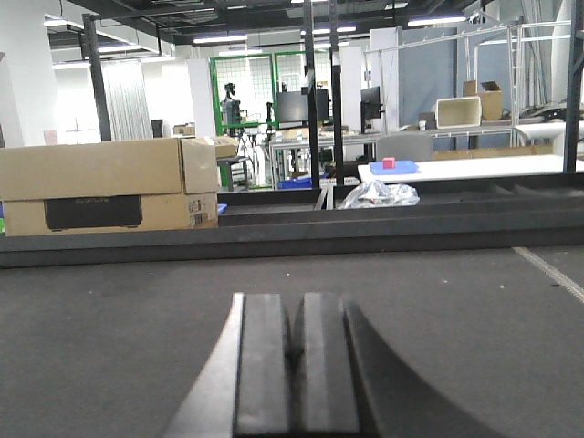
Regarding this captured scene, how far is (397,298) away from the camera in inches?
30.38

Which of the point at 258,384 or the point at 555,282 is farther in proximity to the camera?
the point at 555,282

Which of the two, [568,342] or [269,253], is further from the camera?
[269,253]

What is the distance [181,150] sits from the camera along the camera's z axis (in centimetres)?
105.2

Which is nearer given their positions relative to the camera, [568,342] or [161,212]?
[568,342]

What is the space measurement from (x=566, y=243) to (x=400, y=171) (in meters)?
1.323

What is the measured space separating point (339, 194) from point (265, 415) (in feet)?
5.988

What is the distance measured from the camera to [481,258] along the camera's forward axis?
907 mm

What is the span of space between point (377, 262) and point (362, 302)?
193 millimetres

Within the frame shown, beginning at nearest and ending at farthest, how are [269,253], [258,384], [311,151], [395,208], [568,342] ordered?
[258,384] < [568,342] < [269,253] < [395,208] < [311,151]

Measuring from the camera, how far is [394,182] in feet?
6.628

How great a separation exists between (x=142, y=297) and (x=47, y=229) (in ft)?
1.331

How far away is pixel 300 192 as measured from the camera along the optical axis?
6.352 feet

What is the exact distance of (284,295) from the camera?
825mm

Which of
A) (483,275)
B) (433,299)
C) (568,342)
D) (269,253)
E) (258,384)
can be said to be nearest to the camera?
(258,384)

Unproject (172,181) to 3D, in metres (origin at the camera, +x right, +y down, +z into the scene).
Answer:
(-0.275, -0.052, 1.055)

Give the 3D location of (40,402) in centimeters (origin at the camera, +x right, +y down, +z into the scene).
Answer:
(-31.4, 25.1, 57.5)

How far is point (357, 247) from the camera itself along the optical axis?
1.006 meters

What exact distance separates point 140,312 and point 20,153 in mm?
562

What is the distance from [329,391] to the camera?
0.266ft

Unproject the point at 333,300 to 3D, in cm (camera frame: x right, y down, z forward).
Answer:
(1.0, 2.3, 10.9)

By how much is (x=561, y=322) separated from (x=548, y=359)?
0.348ft

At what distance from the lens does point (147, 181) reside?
1.063 m
